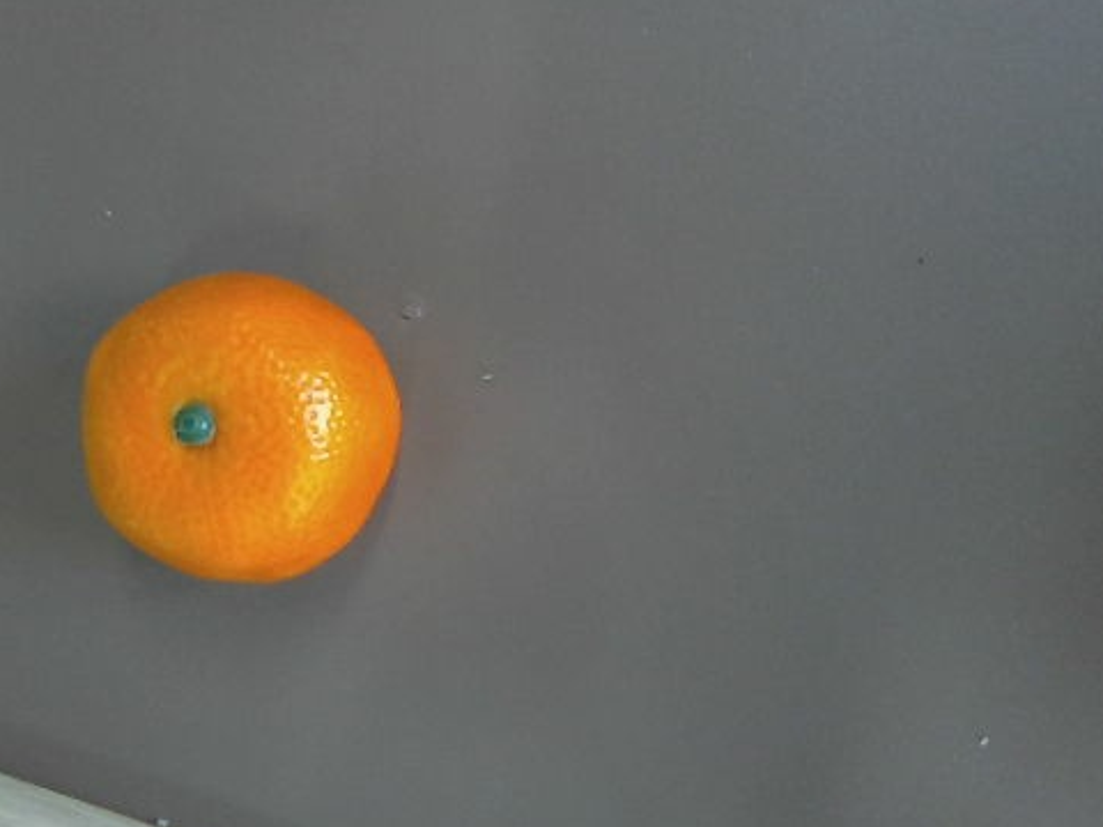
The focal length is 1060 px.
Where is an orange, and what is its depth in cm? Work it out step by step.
Location: (240, 393)
Opposite edges: (83, 427), (398, 427)
Apparent size = 398 − 83 = 315 px
True size ≈ 7.0 cm
Depth = focal length × true size / apparent size = 1060 × 7.0 / 315 = 23.6 cm
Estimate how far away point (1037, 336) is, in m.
0.251
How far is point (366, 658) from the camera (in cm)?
27.9
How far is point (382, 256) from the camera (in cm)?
27.9
